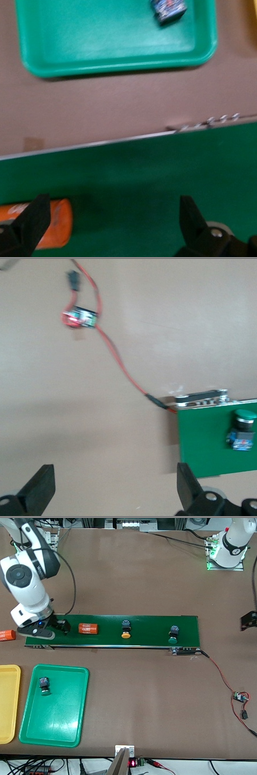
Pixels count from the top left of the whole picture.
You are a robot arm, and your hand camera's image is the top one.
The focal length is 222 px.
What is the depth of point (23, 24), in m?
0.28
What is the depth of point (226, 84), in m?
0.31
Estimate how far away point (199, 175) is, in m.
0.24
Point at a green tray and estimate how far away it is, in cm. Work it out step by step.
Position in the image: (113, 51)
Edges: (18, 30), (216, 30)
Size in pixels = 216 - 18 = 198 px
Real size ≈ 25.2 cm
Depth = focal length × real size / size in pixels = 222 × 25.2 / 198 = 28.3 cm
